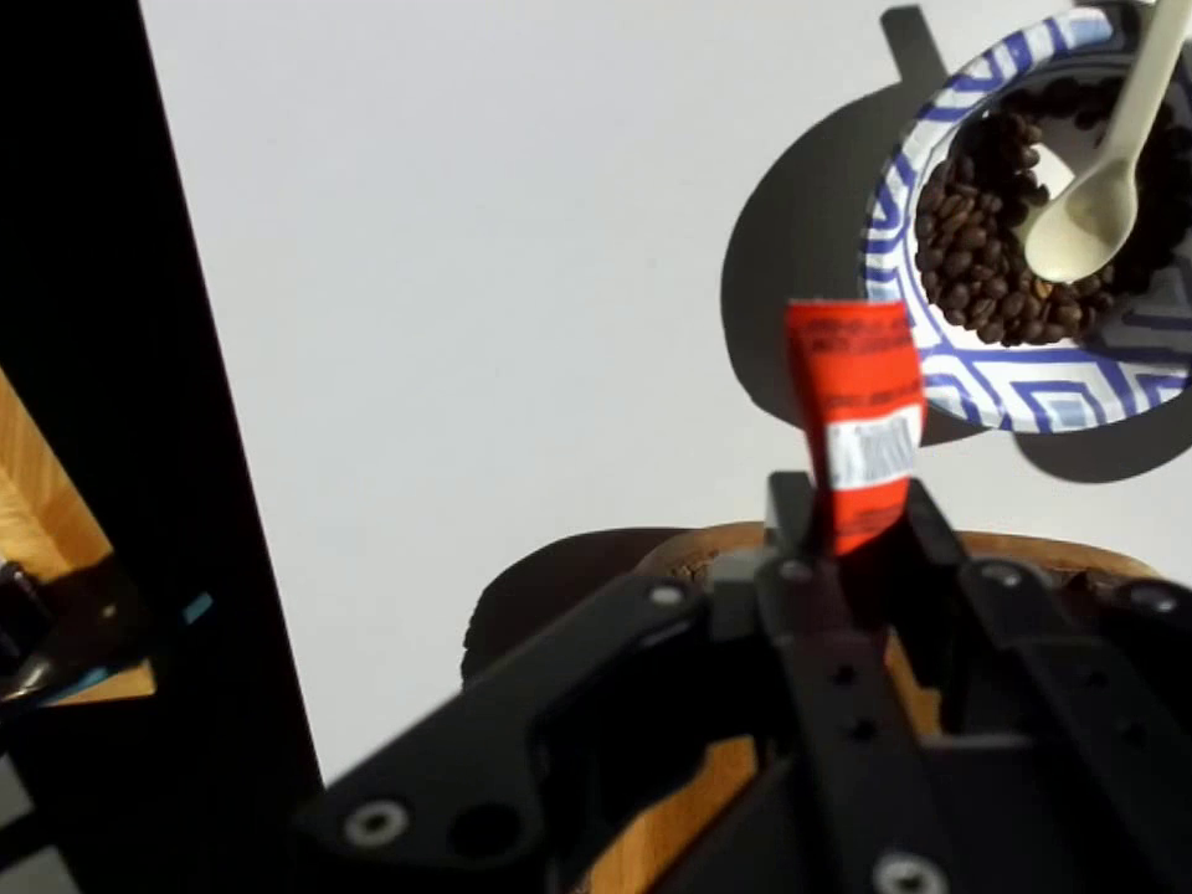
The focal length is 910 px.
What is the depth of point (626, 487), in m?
0.393
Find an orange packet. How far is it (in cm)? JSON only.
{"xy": [853, 352], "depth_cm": 13.8}
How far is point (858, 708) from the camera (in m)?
0.092
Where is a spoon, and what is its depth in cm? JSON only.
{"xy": [1079, 227], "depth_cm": 32.5}
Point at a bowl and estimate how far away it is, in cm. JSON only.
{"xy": [1063, 386], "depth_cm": 33.8}
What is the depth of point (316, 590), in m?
0.421
